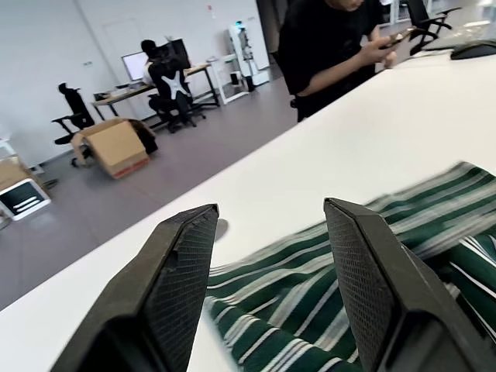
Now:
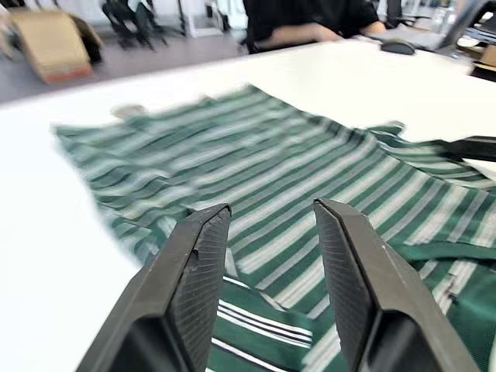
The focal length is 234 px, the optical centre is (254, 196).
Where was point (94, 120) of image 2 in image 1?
hidden
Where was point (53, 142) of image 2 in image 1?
hidden
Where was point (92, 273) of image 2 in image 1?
out of view
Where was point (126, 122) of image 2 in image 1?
hidden
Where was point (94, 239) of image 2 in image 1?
out of view
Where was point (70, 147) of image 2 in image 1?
hidden
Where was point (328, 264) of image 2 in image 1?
on the gripper
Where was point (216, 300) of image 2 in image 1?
on the gripper
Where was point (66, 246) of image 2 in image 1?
out of view
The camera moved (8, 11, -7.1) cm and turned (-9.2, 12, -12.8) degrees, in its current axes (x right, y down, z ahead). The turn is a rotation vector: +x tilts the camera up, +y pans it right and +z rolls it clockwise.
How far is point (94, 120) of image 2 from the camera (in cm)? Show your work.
Same point in image 1: hidden, so can't triangulate
Depth ≈ 36.2 cm
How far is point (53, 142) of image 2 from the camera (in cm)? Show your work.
Same point in image 1: hidden, so can't triangulate
Depth ≈ 31.6 cm
